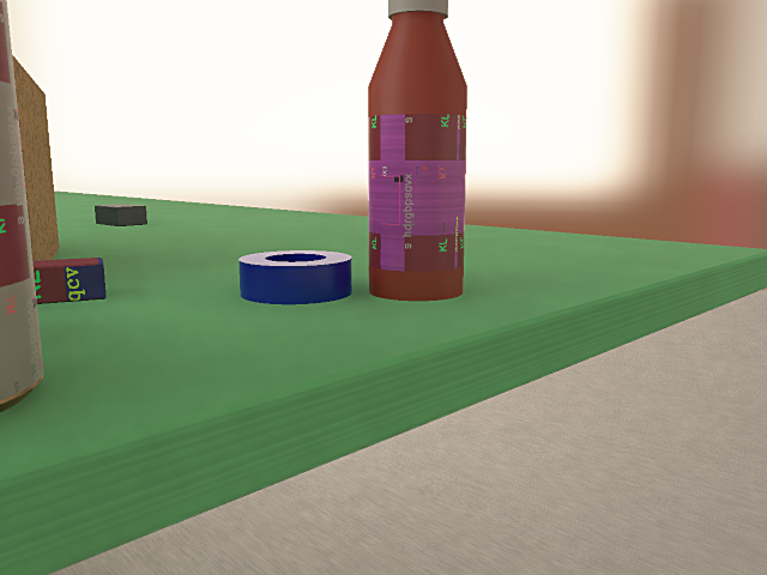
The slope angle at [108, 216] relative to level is 90°.
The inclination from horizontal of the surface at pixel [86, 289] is 90°.
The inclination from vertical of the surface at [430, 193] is 0°.
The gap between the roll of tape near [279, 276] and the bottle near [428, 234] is 0.9 centimetres.
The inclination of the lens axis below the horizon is 11°.
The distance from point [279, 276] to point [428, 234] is 7.5 centimetres.
